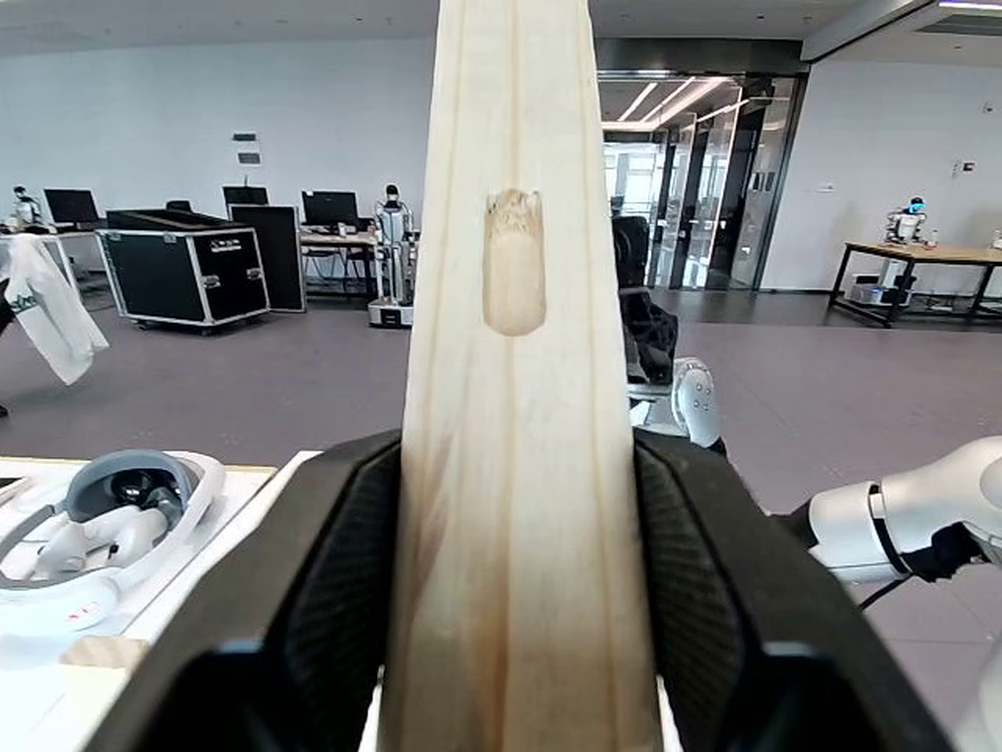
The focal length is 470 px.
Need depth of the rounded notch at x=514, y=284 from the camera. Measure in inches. 3.5 inches
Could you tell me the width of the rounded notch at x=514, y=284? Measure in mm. 12 millimetres
